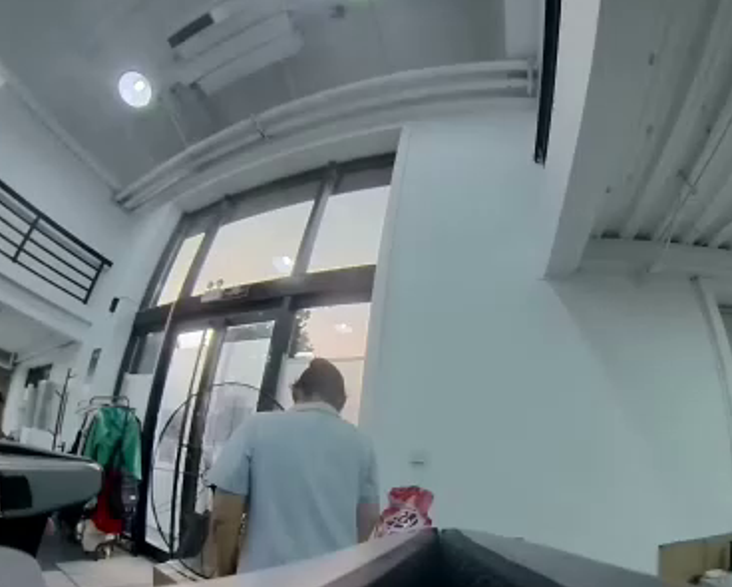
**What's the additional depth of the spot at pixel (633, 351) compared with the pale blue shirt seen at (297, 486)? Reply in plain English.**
I'd say 0.79 m.

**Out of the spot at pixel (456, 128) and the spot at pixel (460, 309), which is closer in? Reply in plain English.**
That's the spot at pixel (460, 309).

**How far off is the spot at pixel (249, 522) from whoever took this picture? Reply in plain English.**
About 0.65 m from the camera.

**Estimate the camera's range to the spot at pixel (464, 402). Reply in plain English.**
Its depth is about 1.70 m.

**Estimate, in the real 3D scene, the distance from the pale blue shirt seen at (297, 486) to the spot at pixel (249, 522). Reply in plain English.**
Roughly 0.17 m.

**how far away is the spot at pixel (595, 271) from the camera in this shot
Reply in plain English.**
Approximately 1.89 m.

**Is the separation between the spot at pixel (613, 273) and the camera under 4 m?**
yes

